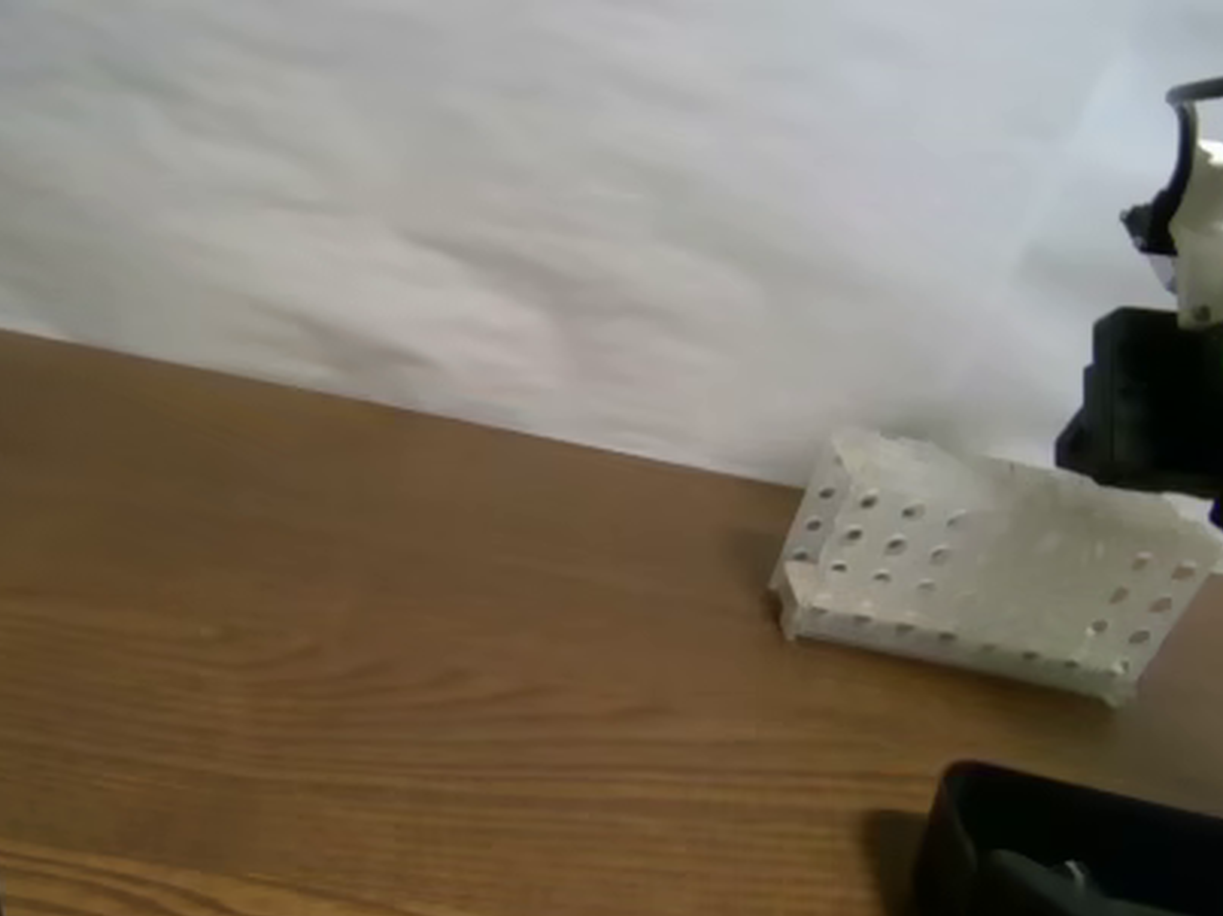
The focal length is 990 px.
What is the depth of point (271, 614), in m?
0.422
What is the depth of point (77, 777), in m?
0.325
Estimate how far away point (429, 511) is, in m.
0.527
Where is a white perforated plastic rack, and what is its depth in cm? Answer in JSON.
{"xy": [972, 562], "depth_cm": 46.0}
